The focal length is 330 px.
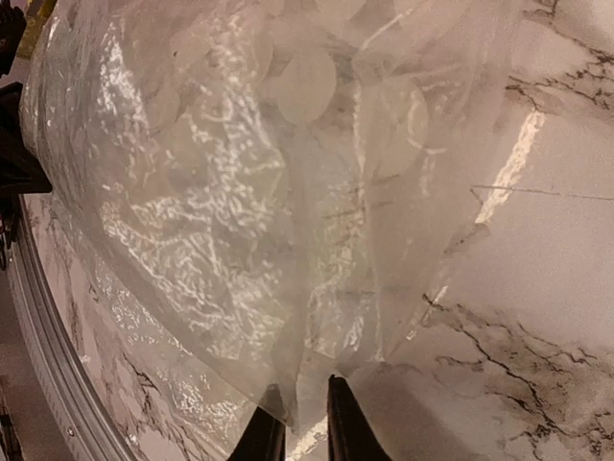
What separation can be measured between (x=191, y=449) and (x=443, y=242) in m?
0.16

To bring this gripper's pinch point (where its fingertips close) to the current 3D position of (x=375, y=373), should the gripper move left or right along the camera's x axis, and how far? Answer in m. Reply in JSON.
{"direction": "right", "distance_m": 0.024}

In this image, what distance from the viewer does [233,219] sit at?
13.5 cm

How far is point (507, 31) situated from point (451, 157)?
0.05 meters

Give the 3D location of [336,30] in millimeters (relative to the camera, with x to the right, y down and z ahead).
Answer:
(15, -81, 120)

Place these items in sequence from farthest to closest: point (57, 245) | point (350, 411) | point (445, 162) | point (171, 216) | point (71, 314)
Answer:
point (57, 245)
point (71, 314)
point (171, 216)
point (445, 162)
point (350, 411)

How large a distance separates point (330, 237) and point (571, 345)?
0.09 m

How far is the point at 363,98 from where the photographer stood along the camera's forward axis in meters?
0.11

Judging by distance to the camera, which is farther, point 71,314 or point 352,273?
point 71,314

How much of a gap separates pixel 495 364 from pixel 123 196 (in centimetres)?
19.4

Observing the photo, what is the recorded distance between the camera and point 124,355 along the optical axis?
0.17 m

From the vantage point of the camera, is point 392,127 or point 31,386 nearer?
point 392,127

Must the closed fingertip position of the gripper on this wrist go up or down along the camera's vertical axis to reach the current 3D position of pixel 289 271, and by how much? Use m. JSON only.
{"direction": "up", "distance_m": 0.036}

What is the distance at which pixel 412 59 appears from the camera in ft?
0.34

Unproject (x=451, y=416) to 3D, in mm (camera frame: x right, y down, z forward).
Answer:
(49, 60, 86)

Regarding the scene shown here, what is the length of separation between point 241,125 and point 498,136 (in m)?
0.10

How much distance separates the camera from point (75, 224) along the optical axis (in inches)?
8.31

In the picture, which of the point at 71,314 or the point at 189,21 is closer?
the point at 189,21

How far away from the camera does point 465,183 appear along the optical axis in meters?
0.09

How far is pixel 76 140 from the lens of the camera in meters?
0.20

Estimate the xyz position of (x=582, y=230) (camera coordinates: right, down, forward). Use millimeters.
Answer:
(84, 1, 73)

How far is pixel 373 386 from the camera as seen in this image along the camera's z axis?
0.330 ft

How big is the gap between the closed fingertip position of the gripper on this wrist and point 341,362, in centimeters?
1.9

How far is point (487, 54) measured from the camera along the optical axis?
0.09m

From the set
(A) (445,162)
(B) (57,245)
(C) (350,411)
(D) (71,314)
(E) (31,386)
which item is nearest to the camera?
(C) (350,411)

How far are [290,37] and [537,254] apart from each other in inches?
5.07

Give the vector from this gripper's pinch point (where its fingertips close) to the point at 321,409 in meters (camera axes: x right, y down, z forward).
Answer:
(0.007, 0.014, 0.013)
